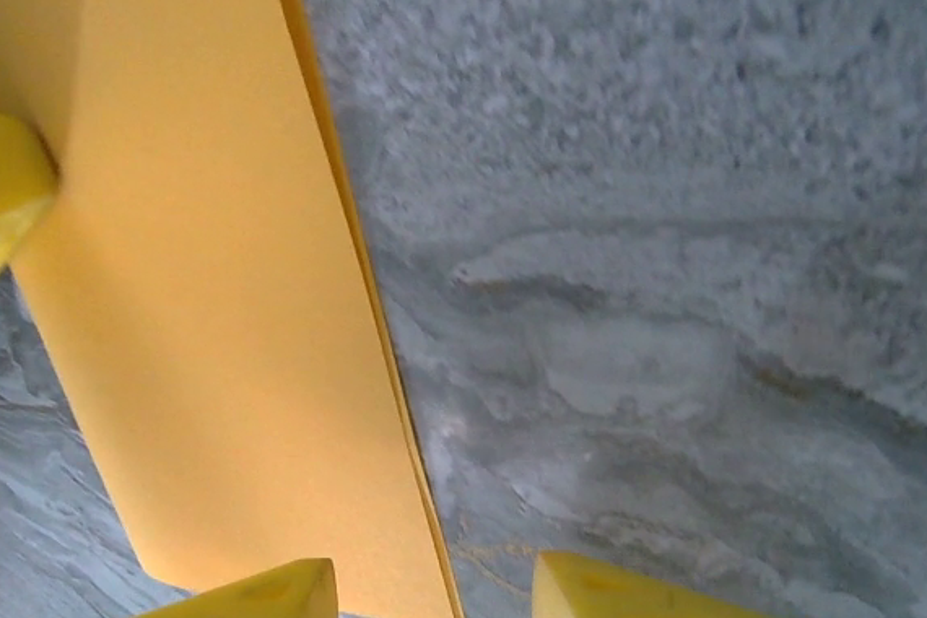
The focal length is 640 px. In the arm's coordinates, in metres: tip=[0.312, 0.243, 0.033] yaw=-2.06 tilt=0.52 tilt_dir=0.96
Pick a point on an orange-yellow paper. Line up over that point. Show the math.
Orange-yellow paper: pixel (205, 311)
Where the gripper would land: (486, 522)
Gap right in the image ≈ -0.058 m
Gap up in the image ≈ 0.029 m
Image right, in the arm's axes = (cos(yaw), sin(yaw)) = (cos(-2.06), sin(-2.06)) = (-0.470, -0.883)
Image up, in the arm's axes = (-sin(yaw), cos(yaw)) = (0.883, -0.470)
Move = gap right × image right + gap up × image up = -0.058 × (-0.470, -0.883) + 0.029 × (0.883, -0.470) = (0.053, 0.038) m
New position = tip + move = (0.312, 0.243) + (0.053, 0.038) = (0.365, 0.281) m
Distance to move = √(0.053² + 0.038²) = 0.065 m
Already lined up (within 0.02 m)? 0.065 ≥ 0.02, so no
